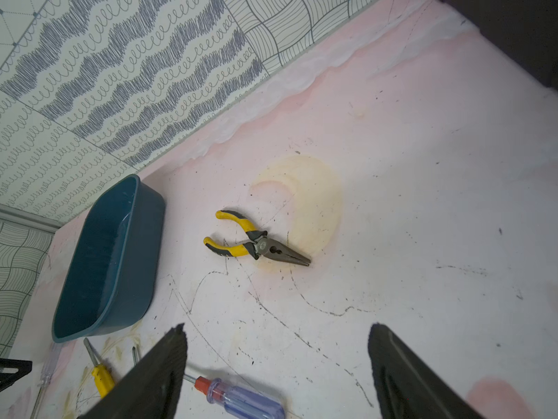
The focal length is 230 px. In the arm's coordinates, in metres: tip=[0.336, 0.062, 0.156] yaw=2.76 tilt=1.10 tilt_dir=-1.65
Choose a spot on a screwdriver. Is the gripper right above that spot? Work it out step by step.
Screwdriver: at (242, 402)
Spot straight below the gripper: (360, 351)
Gap right in the image ≈ -0.110 m
Gap up in the image ≈ -0.038 m
Image right, in the arm's axes = (cos(yaw), sin(yaw)) = (cos(2.76), sin(2.76)) = (-0.928, 0.372)
Image up, in the arm's axes = (-sin(yaw), cos(yaw)) = (-0.372, -0.928)
Move = gap right × image right + gap up × image up = -0.110 × (-0.928, 0.372) + (-0.038) × (-0.372, -0.928) = (0.116, -0.006) m
New position = tip + move = (0.336, 0.062) + (0.116, -0.006) = (0.452, 0.056) m
Distance to move = √(0.116² + (-0.006)²) = 0.116 m
Lined up (within 0.02 m)? 0.116 ≥ 0.02, so no
